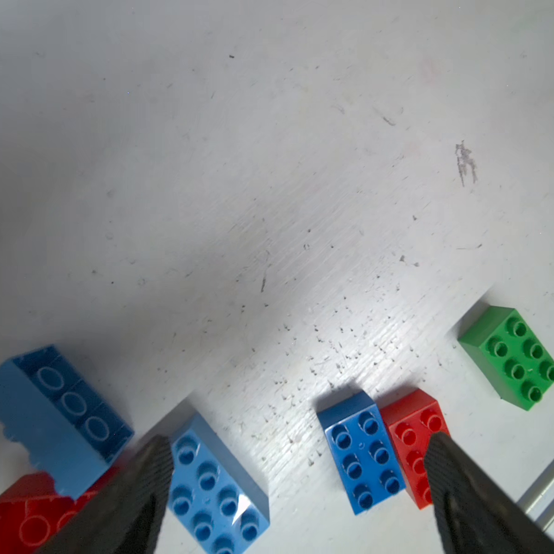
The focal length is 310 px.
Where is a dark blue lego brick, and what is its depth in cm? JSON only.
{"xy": [360, 445], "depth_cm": 16.4}
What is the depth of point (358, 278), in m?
0.184
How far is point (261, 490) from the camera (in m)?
0.174
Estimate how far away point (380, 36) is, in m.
0.190
